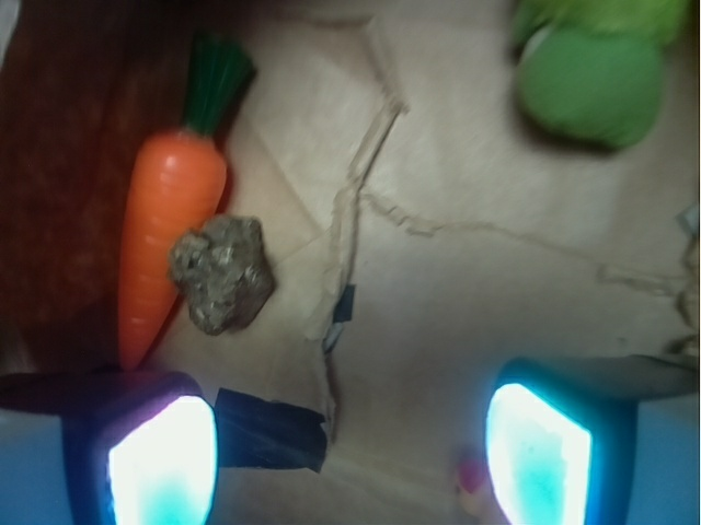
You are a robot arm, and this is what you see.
1. The point at (x=388, y=269) is it farther from camera than the green plush toy at (x=590, y=76)?
Yes.
2. how far away is the orange carrot at (x=162, y=235) from the rock at (x=222, y=270)
The estimated distance from the orange carrot at (x=162, y=235) to the rock at (x=222, y=270) is 2.6 centimetres.
3. What's the depth to the orange carrot at (x=162, y=235)?
The picture puts the orange carrot at (x=162, y=235) at a depth of 12.1 centimetres.
4. Distance from the green plush toy at (x=590, y=76) to the point at (x=286, y=219)?
From the point at (x=286, y=219) to the green plush toy at (x=590, y=76) it is 9.9 centimetres.
5. Looking at this photo, what's the depth of the point at (x=435, y=501)?
The scene depth at the point at (x=435, y=501) is 12.6 centimetres.
6. How far off is the point at (x=431, y=259) from whoever took this picture?
The picture puts the point at (x=431, y=259) at a depth of 12.0 centimetres.
7. The rock at (x=222, y=270) is less than 20 centimetres from camera, true?
Yes.
8. Compute the depth of the point at (x=286, y=219) in camera coordinates.
Measured from the camera, the point at (x=286, y=219) is 13.2 centimetres away.
